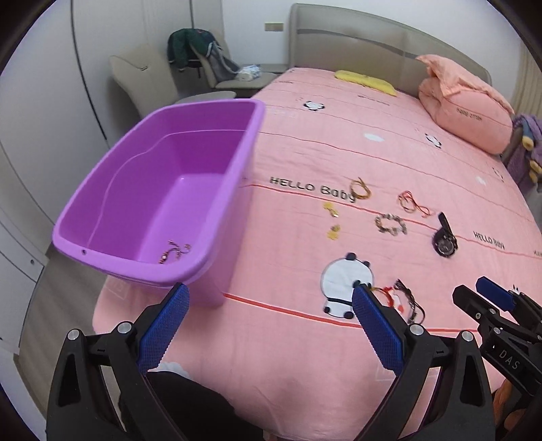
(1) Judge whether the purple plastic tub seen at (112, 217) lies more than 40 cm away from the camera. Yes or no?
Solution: no
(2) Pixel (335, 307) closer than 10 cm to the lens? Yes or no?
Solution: no
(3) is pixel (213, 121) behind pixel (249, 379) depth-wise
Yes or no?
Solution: yes
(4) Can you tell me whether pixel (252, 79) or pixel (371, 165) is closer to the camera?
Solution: pixel (371, 165)
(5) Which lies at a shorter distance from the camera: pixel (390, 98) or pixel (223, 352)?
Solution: pixel (223, 352)
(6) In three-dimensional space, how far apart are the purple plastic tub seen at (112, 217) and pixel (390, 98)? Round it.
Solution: about 155 cm
